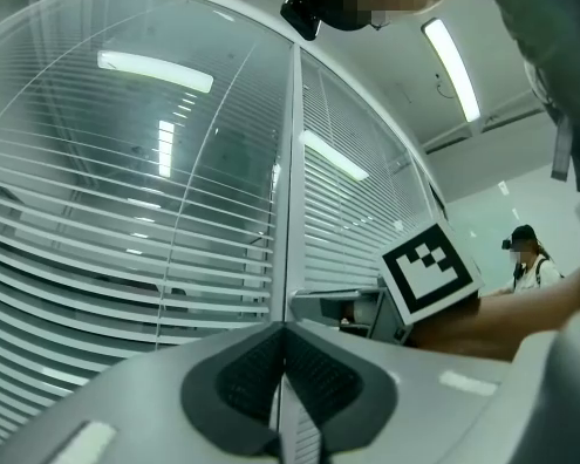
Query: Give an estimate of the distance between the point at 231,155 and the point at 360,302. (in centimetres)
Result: I get 30.4 cm.
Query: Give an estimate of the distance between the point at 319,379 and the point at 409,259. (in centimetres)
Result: I get 11.3 cm.
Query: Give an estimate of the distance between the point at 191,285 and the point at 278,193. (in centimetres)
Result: I get 21.1 cm.
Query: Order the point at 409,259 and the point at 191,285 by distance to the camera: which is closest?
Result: Pretty sure it's the point at 409,259.
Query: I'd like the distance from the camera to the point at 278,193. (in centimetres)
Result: Its depth is about 32.3 cm.
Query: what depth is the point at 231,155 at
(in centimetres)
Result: Somewhere near 29.6 cm.
